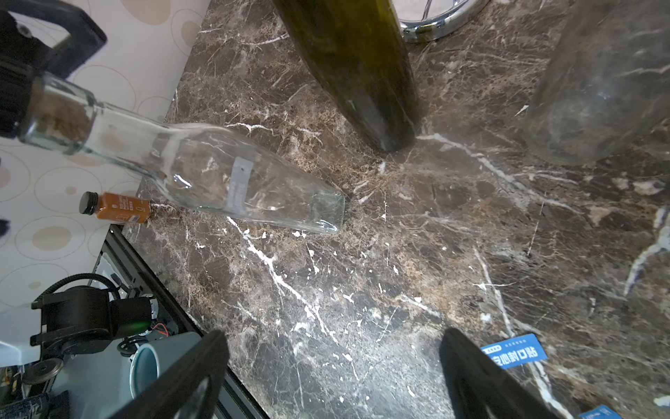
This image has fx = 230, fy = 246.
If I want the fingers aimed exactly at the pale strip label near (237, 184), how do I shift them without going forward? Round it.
left 3 inches / up 1 inch
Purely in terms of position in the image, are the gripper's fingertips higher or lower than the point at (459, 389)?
higher
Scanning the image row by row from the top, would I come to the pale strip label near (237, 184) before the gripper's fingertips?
yes
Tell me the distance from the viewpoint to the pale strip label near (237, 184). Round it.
7 inches
